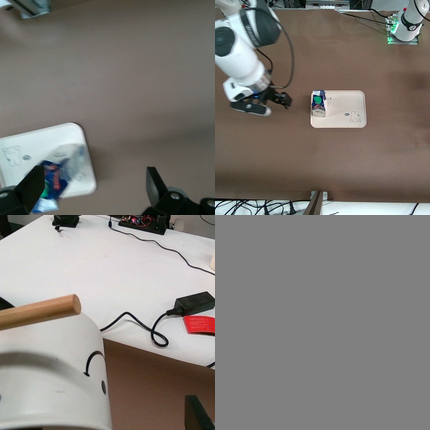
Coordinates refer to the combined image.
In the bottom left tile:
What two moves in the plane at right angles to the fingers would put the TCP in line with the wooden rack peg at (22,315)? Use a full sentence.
The horizontal and vertical correction to target the wooden rack peg at (22,315) is 40 mm left and 64 mm up.
